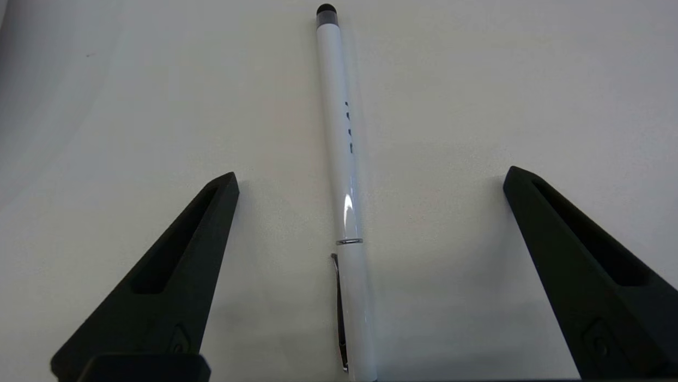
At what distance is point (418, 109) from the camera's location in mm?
136

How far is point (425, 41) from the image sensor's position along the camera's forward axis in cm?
14.2

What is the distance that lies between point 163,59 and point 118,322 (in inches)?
4.51

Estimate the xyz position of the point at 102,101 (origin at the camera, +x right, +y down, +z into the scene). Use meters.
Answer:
(-0.095, -0.036, 0.143)

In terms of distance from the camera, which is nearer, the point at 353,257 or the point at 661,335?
the point at 661,335

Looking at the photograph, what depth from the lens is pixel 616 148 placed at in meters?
0.13

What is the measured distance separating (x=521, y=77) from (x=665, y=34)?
0.202 ft

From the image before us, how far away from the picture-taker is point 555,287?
8.9 centimetres

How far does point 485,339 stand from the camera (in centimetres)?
11.9

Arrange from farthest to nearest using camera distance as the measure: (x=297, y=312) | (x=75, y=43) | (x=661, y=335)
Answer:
(x=75, y=43) > (x=297, y=312) > (x=661, y=335)

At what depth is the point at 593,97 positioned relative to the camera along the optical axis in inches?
5.29

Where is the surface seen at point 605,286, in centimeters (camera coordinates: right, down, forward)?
(5.6, 2.0, 7.1)

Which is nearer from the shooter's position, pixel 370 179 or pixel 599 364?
pixel 599 364

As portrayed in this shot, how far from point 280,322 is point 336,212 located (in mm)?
44

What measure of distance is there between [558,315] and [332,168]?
8.4cm

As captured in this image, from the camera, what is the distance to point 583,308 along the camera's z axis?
3.08 inches

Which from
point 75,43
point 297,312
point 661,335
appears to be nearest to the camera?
point 661,335

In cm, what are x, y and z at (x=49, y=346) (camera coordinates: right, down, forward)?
(-10.2, 5.5, 12.5)

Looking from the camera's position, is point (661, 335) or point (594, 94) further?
point (594, 94)

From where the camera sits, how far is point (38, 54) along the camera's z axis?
0.486ft

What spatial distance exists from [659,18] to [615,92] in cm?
3.8

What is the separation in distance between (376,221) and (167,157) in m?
0.08

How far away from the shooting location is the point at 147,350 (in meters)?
0.06
